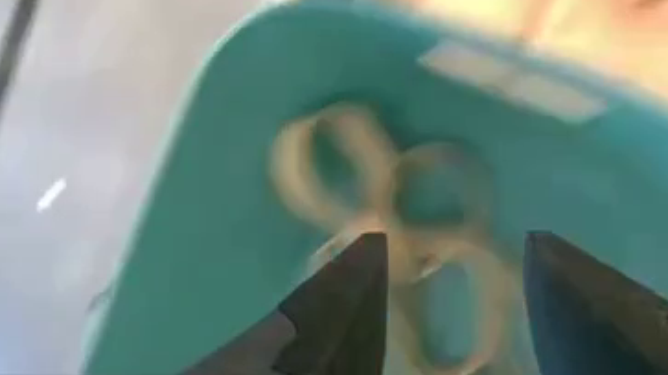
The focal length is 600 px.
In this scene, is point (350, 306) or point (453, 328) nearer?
point (350, 306)

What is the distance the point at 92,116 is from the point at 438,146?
4.723ft

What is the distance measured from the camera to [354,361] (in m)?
0.072

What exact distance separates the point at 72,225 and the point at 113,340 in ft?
4.765

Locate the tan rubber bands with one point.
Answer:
(405, 236)

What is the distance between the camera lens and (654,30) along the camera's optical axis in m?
0.252

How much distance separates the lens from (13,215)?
5.409ft

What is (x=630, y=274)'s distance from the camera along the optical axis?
0.250 metres

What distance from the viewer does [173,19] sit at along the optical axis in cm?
147.2

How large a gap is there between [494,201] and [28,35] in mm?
1689

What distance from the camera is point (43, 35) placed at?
163.9cm

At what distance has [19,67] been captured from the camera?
166.6 centimetres

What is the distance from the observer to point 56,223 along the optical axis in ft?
5.214

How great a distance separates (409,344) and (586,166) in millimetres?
115

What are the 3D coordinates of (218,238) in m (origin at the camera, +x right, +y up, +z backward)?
(-0.046, -0.020, -0.249)

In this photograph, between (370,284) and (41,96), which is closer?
(370,284)

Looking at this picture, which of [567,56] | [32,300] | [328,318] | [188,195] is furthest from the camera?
[32,300]

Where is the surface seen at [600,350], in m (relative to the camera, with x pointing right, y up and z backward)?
(0.033, -0.020, -0.072)

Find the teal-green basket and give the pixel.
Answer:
[243,212]
